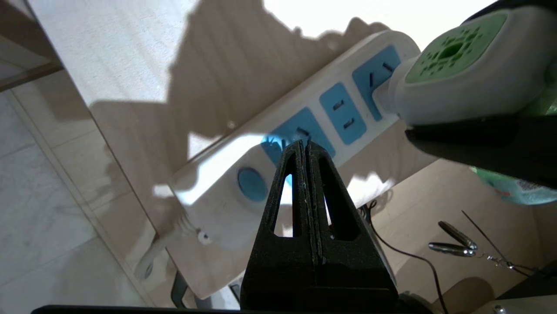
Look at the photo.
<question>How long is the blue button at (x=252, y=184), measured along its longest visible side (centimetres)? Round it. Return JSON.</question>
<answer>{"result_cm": 2}</answer>
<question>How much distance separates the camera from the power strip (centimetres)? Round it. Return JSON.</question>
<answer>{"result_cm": 18}</answer>
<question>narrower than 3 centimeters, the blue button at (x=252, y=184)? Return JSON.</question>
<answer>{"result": true}</answer>
